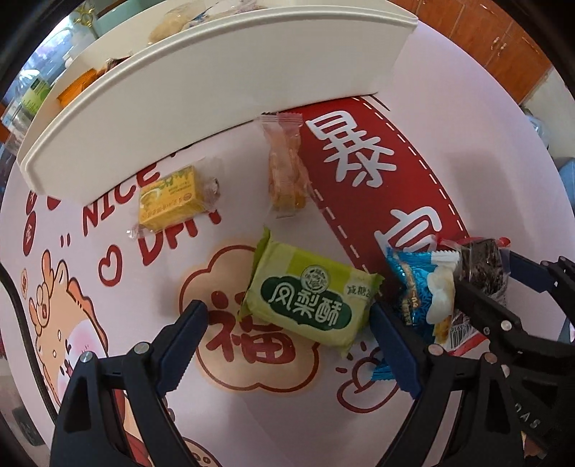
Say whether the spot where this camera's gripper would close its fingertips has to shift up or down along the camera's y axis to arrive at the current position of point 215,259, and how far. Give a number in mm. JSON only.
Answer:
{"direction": "up", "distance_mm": 26}

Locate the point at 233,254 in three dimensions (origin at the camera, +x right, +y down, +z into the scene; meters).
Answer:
(-0.030, 0.006, 0.124)

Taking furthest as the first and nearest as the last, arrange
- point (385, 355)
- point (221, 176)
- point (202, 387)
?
point (221, 176), point (202, 387), point (385, 355)

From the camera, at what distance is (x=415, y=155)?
0.454 ft

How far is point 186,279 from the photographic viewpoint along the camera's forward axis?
12.1cm

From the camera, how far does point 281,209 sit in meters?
0.12

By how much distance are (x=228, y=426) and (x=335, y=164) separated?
0.18 m

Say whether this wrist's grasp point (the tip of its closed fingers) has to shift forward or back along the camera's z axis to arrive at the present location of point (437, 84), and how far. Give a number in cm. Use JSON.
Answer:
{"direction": "forward", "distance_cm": 3.4}

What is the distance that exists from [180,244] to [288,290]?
2.90 inches

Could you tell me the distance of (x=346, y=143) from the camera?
0.14 meters

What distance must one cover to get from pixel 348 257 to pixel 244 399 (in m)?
0.10

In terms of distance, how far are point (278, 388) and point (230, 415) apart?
3.8cm

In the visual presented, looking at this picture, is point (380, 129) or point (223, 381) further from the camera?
point (380, 129)

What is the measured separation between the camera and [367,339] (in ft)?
0.37

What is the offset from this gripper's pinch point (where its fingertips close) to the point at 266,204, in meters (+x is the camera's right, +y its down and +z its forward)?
(-0.012, -0.058, 0.000)

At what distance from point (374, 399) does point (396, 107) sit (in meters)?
0.22

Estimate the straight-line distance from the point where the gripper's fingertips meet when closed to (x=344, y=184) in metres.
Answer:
0.08

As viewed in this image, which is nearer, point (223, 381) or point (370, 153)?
point (223, 381)

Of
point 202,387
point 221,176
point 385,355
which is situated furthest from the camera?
point 221,176

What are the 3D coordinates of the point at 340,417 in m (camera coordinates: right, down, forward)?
(0.033, 0.106, 0.100)

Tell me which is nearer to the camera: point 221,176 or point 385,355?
point 385,355

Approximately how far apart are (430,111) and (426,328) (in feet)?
0.63

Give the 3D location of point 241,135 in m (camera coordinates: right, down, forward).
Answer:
(-0.032, -0.077, 0.143)

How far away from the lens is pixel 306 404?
0.10m

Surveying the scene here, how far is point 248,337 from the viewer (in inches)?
4.47

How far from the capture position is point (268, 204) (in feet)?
0.43

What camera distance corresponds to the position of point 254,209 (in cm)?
13.0
